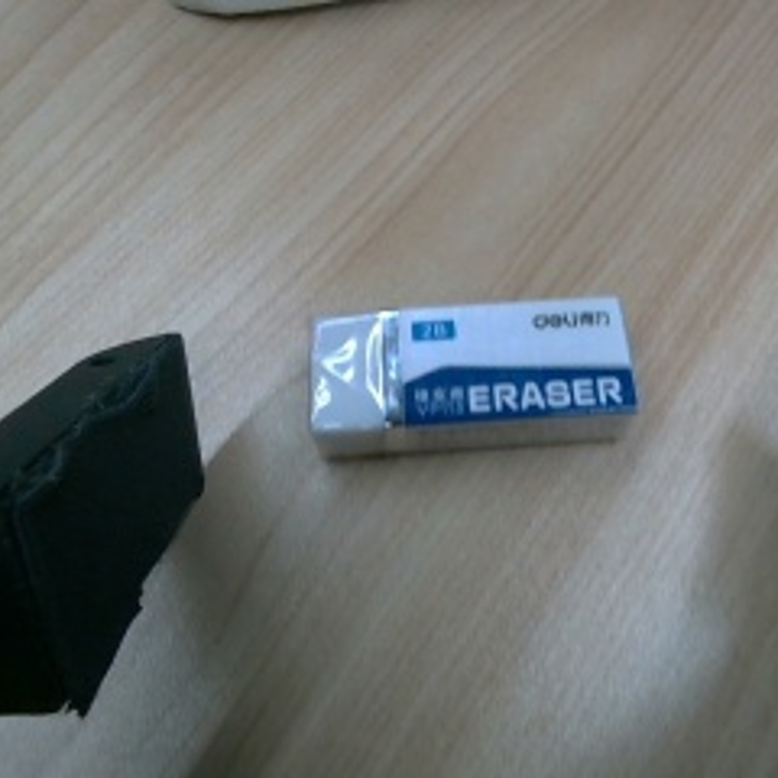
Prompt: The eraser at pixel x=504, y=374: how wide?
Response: 1.9 cm

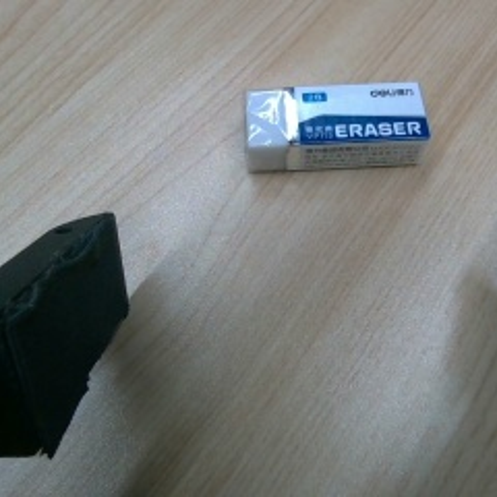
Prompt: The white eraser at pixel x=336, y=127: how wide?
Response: 2.0 cm

